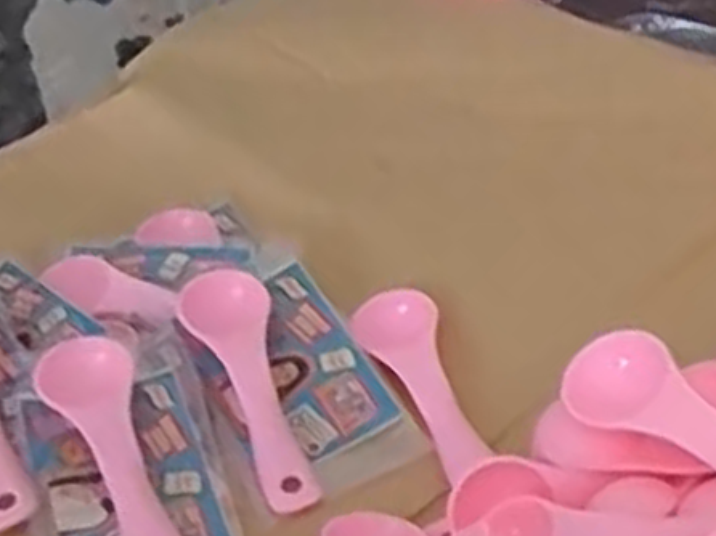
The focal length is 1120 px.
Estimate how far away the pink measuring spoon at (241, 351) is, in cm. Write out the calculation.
Opposite edges: (205, 272), (318, 504)
Real size across the view ≈ 10.0 cm
Apparent size = sqrt((318 - 205)^2 + (504 - 272)^2) = 258 px
Depth = focal length * real size / apparent size = 1120 * 10.0 / 258 = 43.4 cm
